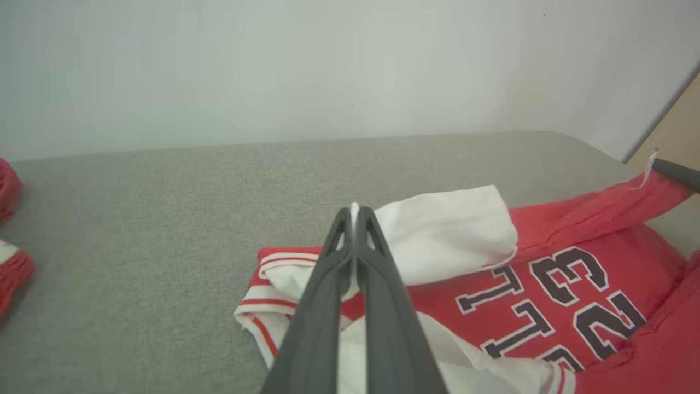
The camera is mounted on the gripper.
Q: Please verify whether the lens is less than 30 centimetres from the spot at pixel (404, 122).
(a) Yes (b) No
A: (b)
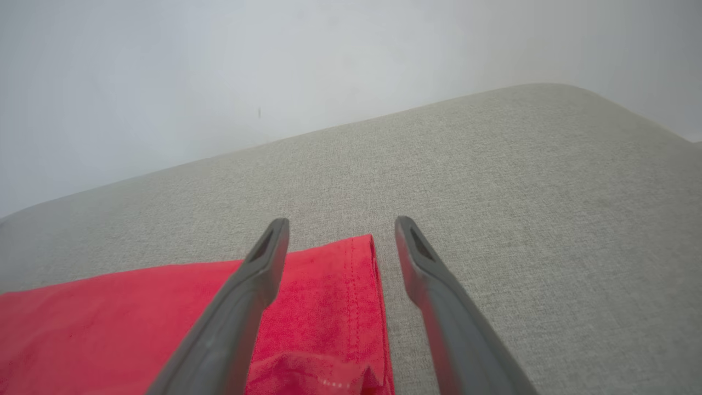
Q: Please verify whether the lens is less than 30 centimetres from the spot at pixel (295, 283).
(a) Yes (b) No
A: (a)
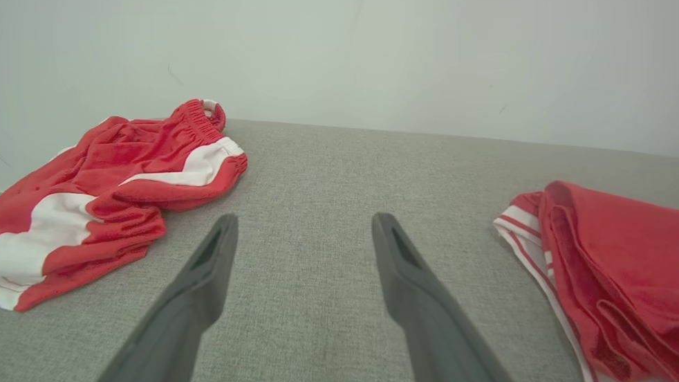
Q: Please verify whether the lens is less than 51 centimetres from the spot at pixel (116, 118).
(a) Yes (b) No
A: (a)
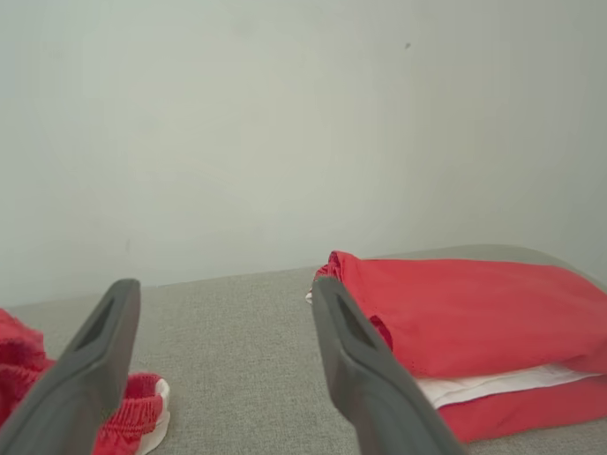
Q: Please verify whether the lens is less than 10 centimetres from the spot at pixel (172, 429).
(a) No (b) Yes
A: (a)
